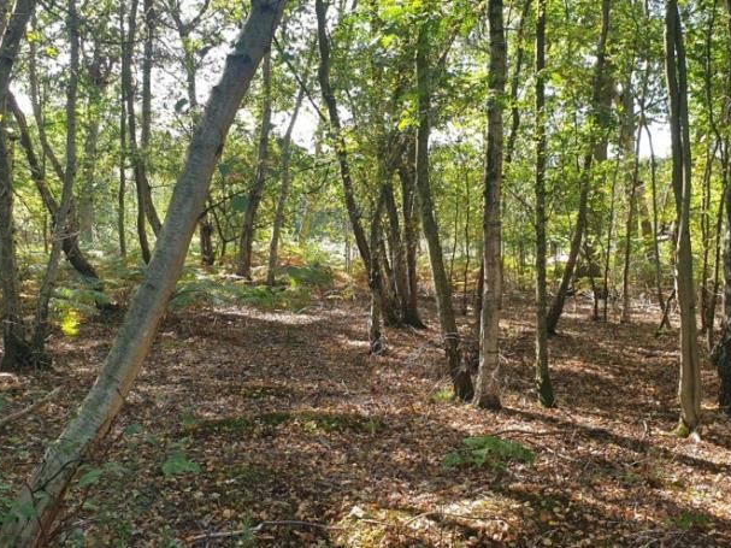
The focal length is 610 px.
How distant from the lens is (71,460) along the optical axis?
2.68 metres

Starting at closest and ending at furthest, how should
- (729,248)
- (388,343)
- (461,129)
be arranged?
(729,248), (461,129), (388,343)

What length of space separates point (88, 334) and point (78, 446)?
9.27m

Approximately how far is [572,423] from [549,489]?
7.30ft

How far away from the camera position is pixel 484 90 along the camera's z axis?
6.79 meters

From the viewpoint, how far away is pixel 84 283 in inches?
496

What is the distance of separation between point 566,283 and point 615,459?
6813mm

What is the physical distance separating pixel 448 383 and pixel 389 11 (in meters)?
5.13

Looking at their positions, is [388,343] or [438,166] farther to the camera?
[438,166]

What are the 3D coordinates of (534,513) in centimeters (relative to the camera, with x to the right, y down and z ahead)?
(130, 185, 471)

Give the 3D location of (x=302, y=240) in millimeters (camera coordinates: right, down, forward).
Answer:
(-2672, -1434, 25763)

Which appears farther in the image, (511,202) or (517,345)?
(511,202)

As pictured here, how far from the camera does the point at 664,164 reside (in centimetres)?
1982

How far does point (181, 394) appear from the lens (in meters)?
7.76

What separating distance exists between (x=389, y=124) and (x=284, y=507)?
6.67m

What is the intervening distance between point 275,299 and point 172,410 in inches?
278

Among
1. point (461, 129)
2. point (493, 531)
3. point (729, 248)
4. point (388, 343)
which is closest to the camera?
point (493, 531)

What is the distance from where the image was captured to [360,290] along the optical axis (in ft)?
65.5

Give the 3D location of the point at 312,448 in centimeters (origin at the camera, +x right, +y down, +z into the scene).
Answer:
(-52, 172, 597)

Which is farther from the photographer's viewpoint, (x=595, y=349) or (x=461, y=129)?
(x=595, y=349)

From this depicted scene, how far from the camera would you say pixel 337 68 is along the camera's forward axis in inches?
428

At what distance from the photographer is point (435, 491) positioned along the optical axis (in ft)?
16.5

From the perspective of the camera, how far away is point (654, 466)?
221 inches
